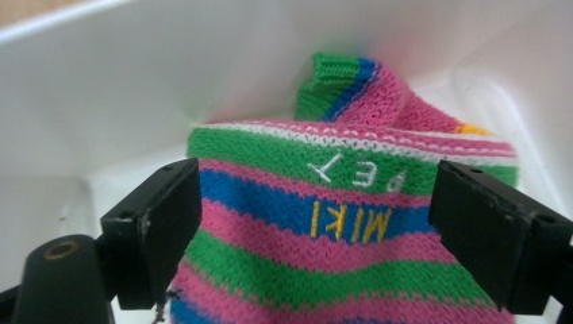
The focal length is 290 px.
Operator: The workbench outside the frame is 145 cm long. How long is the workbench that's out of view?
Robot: 145 cm
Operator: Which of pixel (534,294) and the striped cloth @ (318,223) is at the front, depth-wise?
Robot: Pixel (534,294)
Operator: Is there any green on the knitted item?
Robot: Yes, it has green on it.
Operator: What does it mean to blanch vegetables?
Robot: Boil briefly, then cool quickly
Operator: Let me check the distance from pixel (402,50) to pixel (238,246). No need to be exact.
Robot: 11 cm
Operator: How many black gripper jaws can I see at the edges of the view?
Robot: There are two black gripper jaws.
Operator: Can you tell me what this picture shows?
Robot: A colorful striped knitted item with letters on it lies in a white container, with a dark gripper's jaws reaching in at the sides.
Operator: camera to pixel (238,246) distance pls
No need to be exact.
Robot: 12 cm
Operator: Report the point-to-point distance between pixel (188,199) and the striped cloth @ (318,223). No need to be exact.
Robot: 5 cm
